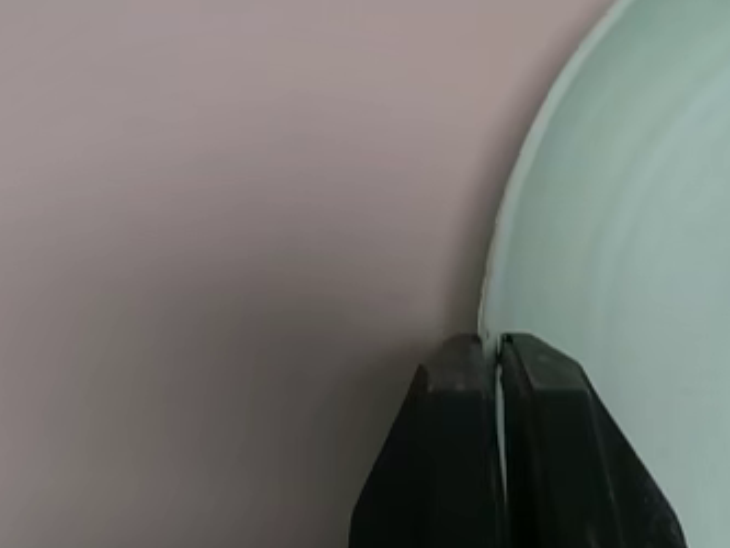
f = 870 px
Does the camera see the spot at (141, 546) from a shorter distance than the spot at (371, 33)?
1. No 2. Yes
2
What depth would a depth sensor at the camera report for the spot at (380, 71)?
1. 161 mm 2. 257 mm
1
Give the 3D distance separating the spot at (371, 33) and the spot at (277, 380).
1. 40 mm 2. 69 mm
2
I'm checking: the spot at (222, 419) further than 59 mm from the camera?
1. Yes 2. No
1
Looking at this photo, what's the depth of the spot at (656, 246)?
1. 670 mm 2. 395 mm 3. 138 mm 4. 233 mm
3
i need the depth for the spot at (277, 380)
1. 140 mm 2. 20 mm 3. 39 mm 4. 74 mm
1
